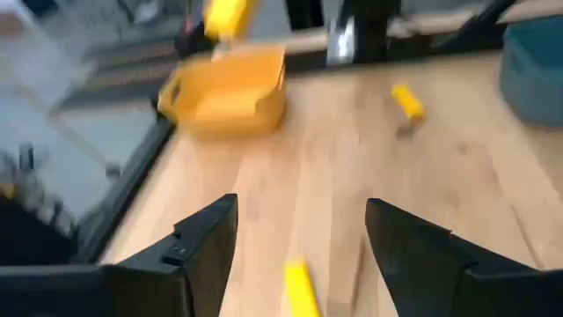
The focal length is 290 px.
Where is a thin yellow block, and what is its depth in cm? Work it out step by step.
Position in the image: (297, 280)
Edge pixels: (287, 293), (312, 288)
Span in the image = √((312 − 287)² + (293 − 288)²) = 25 px
Real span ≈ 2.5 cm
Depth = focal length × real span / span in the image = 290 × 2.5 / 25 = 29.0 cm
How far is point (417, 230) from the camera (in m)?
0.077
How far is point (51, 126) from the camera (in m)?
2.559
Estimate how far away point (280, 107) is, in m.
0.465
